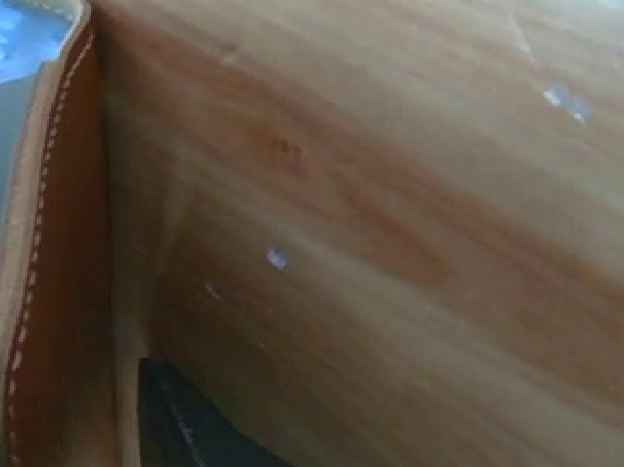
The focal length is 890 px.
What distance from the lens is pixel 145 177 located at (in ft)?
0.430

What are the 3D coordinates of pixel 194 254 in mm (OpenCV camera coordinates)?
(-17, 3, 129)

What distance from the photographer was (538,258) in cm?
9.0

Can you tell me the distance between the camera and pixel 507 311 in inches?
3.72

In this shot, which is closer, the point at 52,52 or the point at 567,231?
the point at 567,231

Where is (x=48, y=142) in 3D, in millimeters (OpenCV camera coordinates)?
(-33, -11, 108)

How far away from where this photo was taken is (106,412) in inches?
5.74

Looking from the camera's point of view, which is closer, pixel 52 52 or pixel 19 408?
pixel 19 408

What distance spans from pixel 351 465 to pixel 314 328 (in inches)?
0.78

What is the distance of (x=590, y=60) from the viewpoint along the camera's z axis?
0.080 metres

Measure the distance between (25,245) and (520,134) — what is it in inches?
2.13

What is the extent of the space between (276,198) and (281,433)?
37mm

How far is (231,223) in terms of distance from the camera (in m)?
0.121

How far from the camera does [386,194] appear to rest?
0.328 ft

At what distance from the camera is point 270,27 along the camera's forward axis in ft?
0.338

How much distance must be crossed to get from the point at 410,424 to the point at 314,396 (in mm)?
16

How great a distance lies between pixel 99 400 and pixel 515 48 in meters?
0.087

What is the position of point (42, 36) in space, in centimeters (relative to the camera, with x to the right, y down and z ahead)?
(-3.9, -2.9, 12.6)

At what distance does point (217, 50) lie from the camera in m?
0.110

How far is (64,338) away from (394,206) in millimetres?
48
